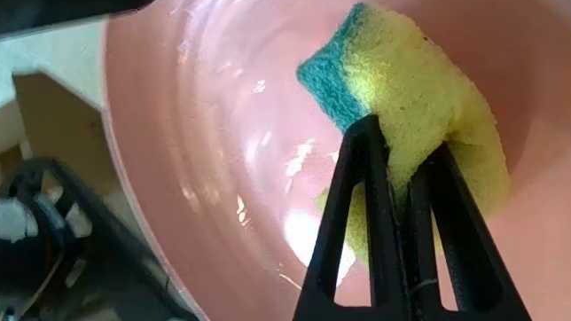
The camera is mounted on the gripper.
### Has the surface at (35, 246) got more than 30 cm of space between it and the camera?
yes

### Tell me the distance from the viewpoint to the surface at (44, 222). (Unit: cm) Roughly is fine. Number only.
51

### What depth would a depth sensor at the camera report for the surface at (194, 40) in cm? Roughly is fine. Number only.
20

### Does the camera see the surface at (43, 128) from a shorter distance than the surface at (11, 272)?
no

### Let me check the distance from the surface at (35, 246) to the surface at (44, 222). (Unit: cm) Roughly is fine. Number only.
2

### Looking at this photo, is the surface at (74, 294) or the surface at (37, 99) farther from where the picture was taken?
surface at (37, 99)

